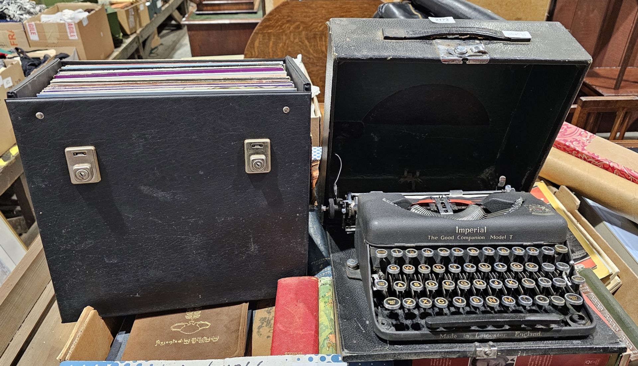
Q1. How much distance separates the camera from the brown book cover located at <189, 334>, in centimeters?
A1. 77 centimeters

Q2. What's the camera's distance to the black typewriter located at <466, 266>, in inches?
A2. 26 inches

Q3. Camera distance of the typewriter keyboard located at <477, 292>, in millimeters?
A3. 667 millimeters

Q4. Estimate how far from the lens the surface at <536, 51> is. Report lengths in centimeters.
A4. 68 centimeters

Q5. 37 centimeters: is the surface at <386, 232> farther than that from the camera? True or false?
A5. True

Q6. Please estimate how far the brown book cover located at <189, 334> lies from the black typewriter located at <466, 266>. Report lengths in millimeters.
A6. 397 millimeters

